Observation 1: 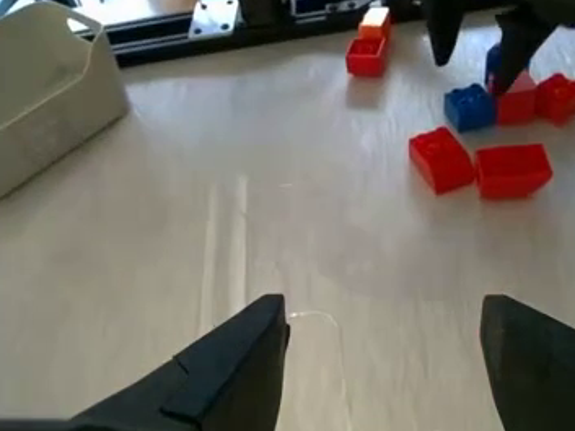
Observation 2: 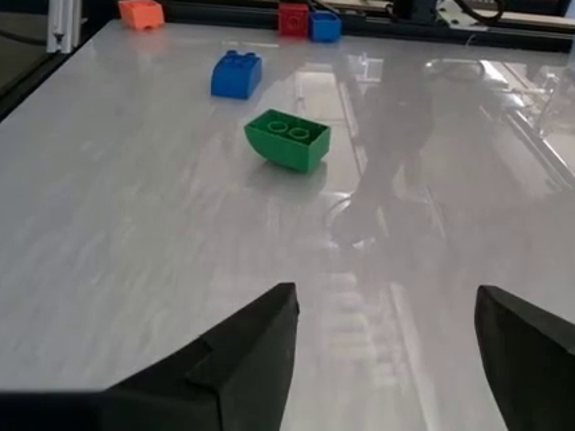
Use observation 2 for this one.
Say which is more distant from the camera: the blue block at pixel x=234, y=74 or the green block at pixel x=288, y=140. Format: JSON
{"result": "blue block"}
